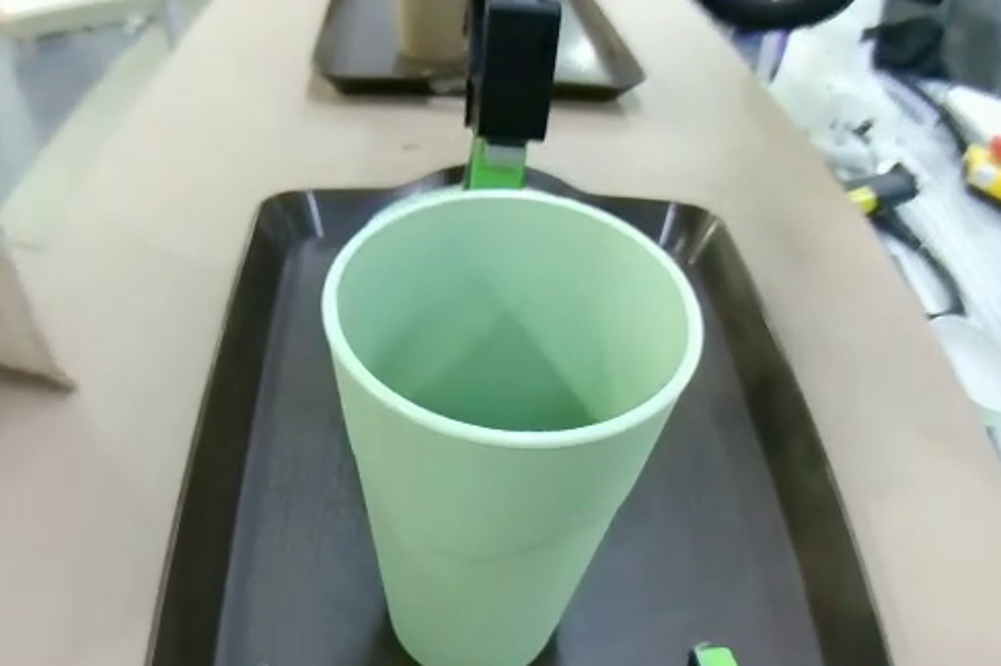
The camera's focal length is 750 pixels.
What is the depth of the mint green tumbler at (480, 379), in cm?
21.7
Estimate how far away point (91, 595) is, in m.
0.295
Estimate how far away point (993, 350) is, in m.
0.546
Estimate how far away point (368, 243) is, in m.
0.181
